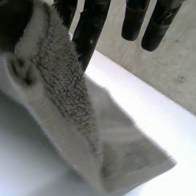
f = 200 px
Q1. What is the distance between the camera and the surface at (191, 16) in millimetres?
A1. 637 millimetres.

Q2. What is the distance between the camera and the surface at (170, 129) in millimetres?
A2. 559 millimetres.

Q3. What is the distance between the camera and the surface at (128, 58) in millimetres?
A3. 770 millimetres.

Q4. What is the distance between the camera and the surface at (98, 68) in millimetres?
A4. 706 millimetres.

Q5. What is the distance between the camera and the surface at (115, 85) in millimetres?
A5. 650 millimetres.

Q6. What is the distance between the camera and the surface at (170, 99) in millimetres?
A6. 708 millimetres.

